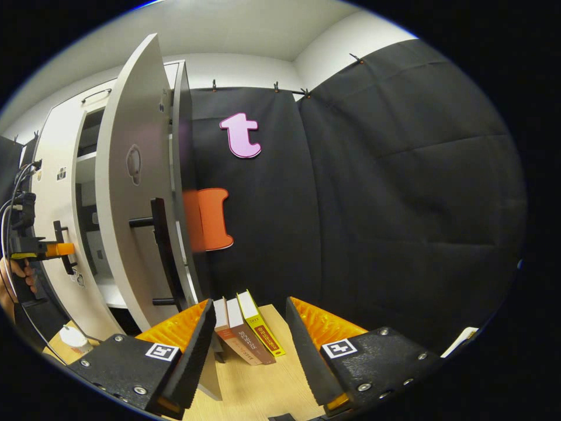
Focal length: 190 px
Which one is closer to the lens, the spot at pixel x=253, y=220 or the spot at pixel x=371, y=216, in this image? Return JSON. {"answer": "spot at pixel x=371, y=216"}
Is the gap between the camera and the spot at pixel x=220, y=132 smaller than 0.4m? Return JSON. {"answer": false}
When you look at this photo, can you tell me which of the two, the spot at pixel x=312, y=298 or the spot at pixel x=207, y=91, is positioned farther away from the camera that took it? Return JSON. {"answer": "spot at pixel x=312, y=298"}
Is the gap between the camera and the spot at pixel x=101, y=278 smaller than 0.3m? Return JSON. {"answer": false}
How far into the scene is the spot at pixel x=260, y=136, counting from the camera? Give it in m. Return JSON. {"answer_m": 0.837}
